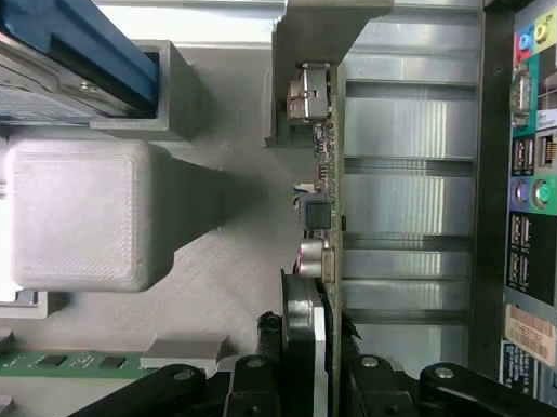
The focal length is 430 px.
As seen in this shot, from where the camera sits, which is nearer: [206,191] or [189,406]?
[189,406]

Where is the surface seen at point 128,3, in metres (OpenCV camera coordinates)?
(-0.078, -0.107, 0.220)

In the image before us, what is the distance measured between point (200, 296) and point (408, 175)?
0.125 meters

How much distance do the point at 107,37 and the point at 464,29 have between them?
17.8 centimetres

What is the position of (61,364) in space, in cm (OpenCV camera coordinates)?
(-10.5, 7.5, 20.6)

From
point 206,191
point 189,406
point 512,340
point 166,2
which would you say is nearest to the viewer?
point 189,406

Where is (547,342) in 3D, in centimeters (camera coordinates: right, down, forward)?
(11.1, 5.6, 17.3)

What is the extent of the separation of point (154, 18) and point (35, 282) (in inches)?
7.15

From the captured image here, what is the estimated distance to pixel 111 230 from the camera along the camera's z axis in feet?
0.254

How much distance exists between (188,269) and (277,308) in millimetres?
50

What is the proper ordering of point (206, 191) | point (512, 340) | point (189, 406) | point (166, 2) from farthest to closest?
point (166, 2) → point (512, 340) → point (206, 191) → point (189, 406)

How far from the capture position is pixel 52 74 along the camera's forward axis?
118 millimetres

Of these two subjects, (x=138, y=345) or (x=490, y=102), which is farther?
(x=138, y=345)

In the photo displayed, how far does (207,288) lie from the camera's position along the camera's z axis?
220mm

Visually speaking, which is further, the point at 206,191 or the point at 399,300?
the point at 399,300

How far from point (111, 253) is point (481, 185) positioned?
0.182 meters

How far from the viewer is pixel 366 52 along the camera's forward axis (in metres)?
0.219

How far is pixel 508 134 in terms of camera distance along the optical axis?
202mm

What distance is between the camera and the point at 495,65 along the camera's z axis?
0.659ft

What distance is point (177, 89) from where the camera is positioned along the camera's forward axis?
186mm

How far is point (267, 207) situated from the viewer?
218 mm

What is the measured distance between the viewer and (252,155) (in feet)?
0.711

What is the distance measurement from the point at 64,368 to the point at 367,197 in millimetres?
170
